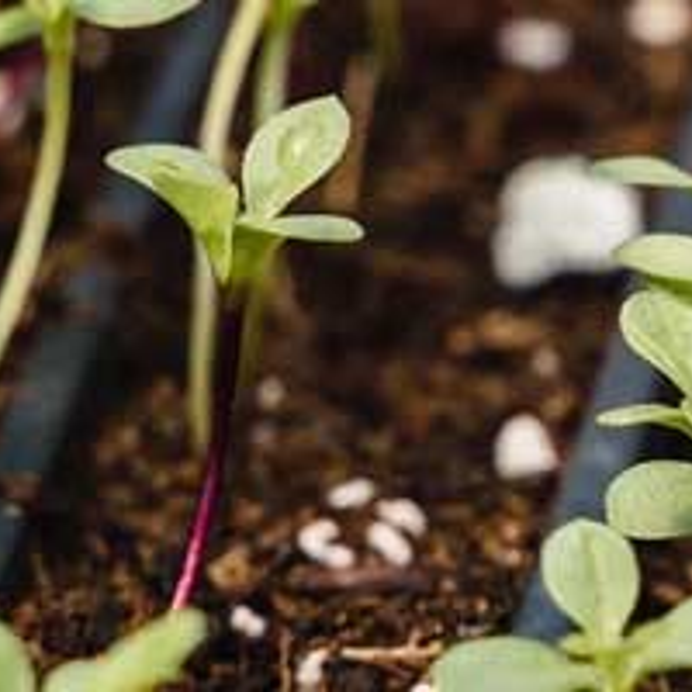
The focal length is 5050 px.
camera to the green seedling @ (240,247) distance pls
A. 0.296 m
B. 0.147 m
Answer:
A
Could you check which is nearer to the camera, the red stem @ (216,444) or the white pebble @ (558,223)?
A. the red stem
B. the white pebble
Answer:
A
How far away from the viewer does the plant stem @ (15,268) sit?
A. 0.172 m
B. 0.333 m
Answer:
B
